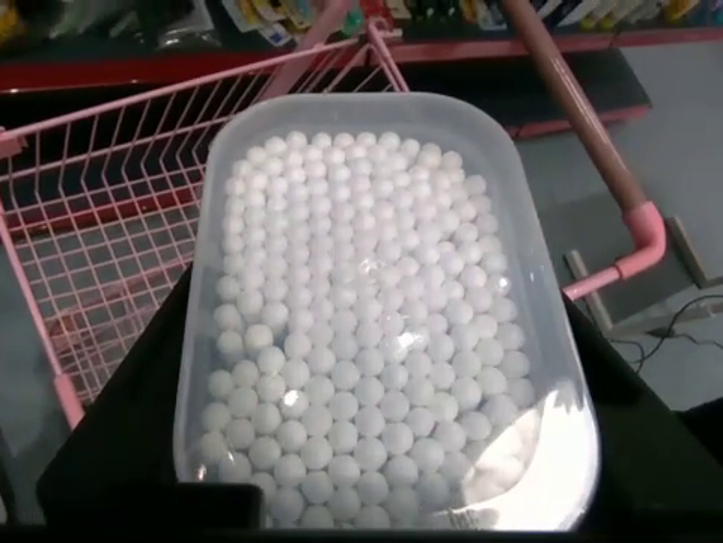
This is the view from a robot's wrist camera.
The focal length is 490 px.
viewer distance to pixel (687, 332): 192.8 centimeters
pixel (452, 26) z-depth: 114.7 centimeters
estimated 3D distance, pixel (143, 65) to pixel (687, 332): 200.8 centimeters
viewer distance to pixel (600, 233): 197.2 centimeters
depth of pixel (279, 35): 90.0 centimeters
pixel (143, 65) distance from viewpoint: 77.1 centimeters
